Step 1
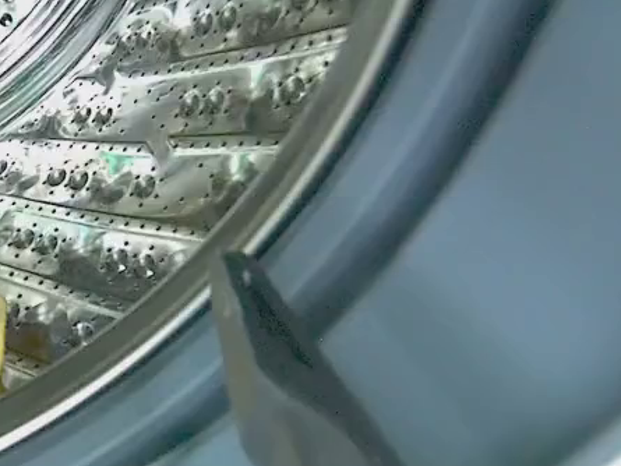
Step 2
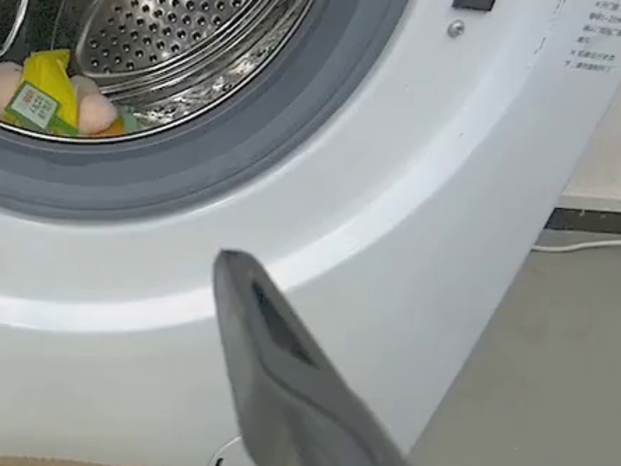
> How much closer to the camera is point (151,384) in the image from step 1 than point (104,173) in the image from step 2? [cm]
24.1 centimeters.
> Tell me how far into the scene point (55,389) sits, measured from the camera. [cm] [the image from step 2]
47.6 centimeters.
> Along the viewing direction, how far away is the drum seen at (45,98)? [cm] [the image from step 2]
50.5 centimeters.
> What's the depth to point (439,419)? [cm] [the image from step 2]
83.9 centimeters.
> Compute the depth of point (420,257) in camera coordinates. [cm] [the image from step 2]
48.8 centimeters.
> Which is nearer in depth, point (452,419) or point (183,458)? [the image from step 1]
Point (452,419).
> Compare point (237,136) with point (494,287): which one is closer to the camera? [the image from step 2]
Point (237,136).
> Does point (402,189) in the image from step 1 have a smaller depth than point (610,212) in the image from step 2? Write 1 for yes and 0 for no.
1
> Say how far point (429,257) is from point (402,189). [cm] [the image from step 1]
1.7 centimeters.
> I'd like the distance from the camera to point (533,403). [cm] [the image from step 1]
14.8 centimeters.
